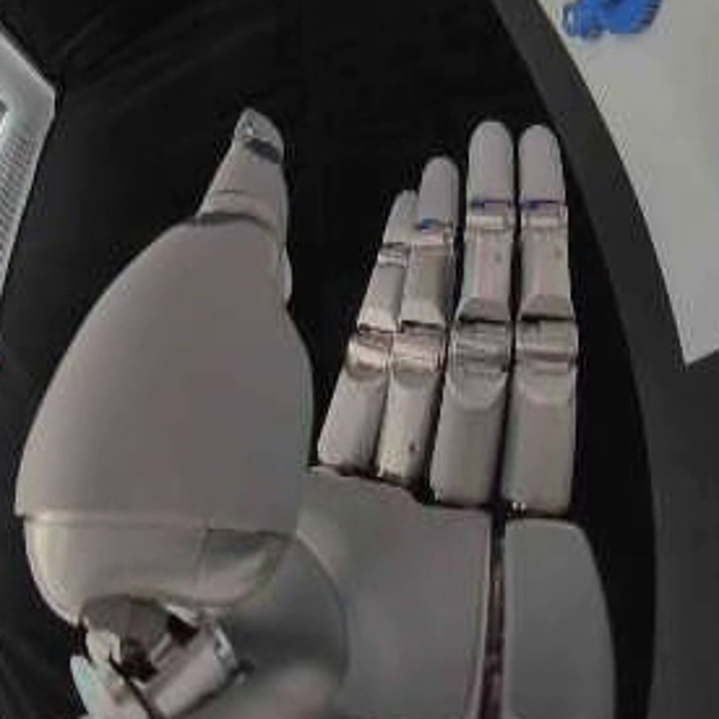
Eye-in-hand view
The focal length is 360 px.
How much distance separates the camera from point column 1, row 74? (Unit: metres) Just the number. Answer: 0.892
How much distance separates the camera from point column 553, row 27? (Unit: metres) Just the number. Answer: 0.188
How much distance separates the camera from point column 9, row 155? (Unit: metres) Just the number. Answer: 1.007
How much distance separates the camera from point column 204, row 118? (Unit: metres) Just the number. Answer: 0.869
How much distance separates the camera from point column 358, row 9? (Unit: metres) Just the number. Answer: 0.798
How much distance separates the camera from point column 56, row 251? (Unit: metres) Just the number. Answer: 0.972
